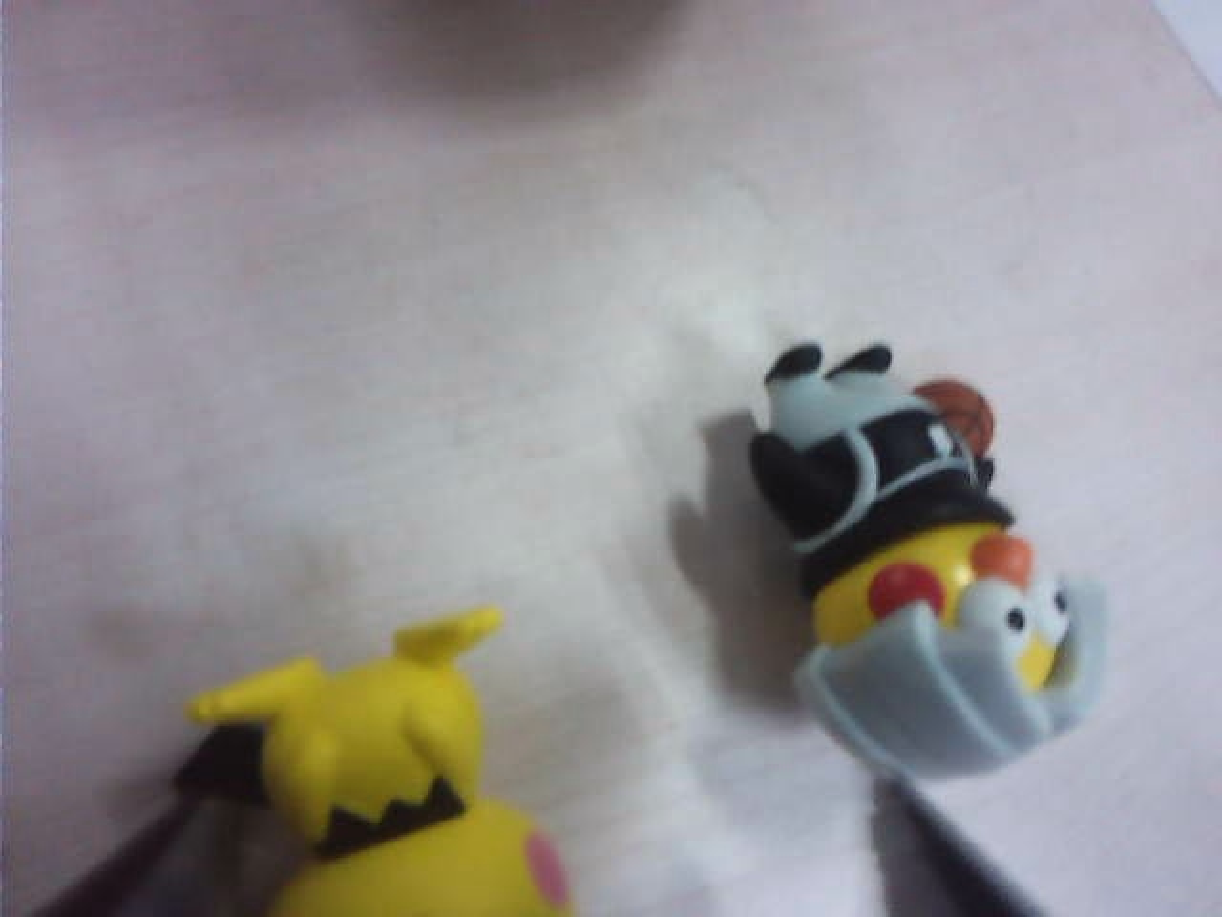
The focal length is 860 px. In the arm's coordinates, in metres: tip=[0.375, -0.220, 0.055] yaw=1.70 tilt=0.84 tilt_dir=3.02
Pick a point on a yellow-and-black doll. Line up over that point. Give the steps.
Yellow-and-black doll: at (392, 791)
Going straight down, the gripper lands at: (542, 808)
Error right in the image ≈ -0.016 m
Error up in the image ≈ 0.002 m
Image right, in the arm's axes = (cos(yaw), sin(yaw)) = (cos(1.70), sin(1.70)) = (-0.129, 0.992)
Image up, in the arm's axes = (-sin(yaw), cos(yaw)) = (-0.992, -0.129)
Move = error right × image right + error up × image up = -0.016 × (-0.129, 0.992) + 0.002 × (-0.992, -0.129) = (0.000, -0.016) m
Target = tip + move = (0.375, -0.220) + (0.000, -0.016) = (0.375, -0.236) m
Length of the move = √(0.000² + (-0.016)²) = 0.016 m
Lined up before the move (within 0.02 m)? 0.016 < 0.02, so yes
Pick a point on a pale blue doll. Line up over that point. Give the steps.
Pale blue doll: at (917, 575)
Going straight down, the gripper lands at: (542, 808)
Error right in the image ≈ 0.043 m
Error up in the image ≈ 0.027 m
Image right, in the arm's axes = (cos(yaw), sin(yaw)) = (cos(1.70), sin(1.70)) = (-0.129, 0.992)
Image up, in the arm's axes = (-sin(yaw), cos(yaw)) = (-0.992, -0.129)
Move = error right × image right + error up × image up = 0.043 × (-0.129, 0.992) + 0.027 × (-0.992, -0.129) = (-0.032, 0.039) m
Target = tip + move = (0.375, -0.220) + (-0.032, 0.039) = (0.343, -0.181) m
Length of the move = √((-0.032)² + 0.039²) = 0.050 m
Lined up before the move (within 0.02 m)? 0.050 ≥ 0.02, so no
